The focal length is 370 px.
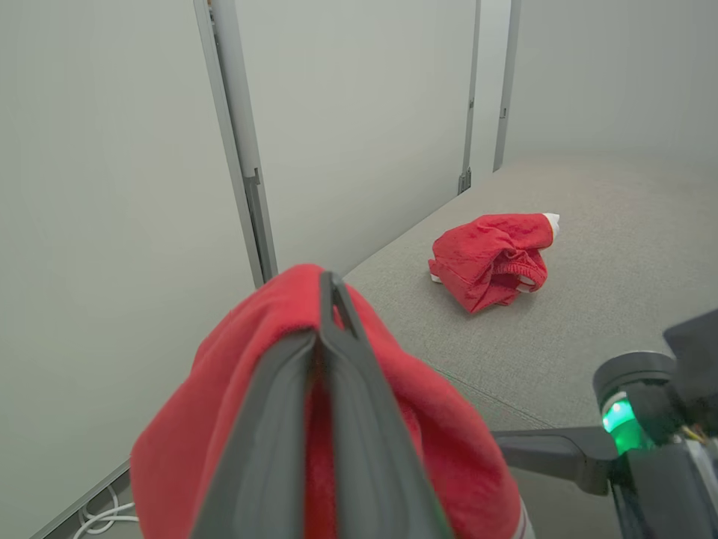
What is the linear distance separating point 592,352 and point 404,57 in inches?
35.89

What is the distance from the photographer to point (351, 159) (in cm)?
95.1

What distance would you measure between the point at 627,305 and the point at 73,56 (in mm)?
786

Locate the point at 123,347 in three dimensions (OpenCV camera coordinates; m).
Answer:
(-0.396, 0.132, 0.581)

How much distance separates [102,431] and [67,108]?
51.7 cm

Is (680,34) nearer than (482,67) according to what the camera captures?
Yes

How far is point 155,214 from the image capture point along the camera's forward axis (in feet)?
1.873

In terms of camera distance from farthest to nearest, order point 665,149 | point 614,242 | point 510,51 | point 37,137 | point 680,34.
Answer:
point 510,51 > point 665,149 > point 680,34 > point 614,242 > point 37,137

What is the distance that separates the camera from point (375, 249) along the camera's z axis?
1191 millimetres

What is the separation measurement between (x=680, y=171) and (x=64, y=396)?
1.411 meters

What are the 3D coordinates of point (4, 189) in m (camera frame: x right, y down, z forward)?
(-0.439, -0.099, 0.401)

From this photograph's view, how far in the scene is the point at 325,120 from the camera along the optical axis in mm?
835

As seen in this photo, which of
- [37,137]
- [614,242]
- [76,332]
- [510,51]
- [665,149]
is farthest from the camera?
[510,51]

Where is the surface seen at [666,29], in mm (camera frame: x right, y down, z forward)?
(867, -675, 1032)

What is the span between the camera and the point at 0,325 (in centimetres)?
43.2

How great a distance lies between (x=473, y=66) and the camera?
1390mm

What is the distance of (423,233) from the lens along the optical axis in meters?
0.746

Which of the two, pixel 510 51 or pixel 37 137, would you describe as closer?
pixel 37 137

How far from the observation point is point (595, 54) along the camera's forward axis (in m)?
1.165

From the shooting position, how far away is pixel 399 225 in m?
1.273

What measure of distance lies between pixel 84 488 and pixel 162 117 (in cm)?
64.3

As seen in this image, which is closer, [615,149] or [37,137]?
[37,137]

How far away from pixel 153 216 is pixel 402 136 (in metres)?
0.796
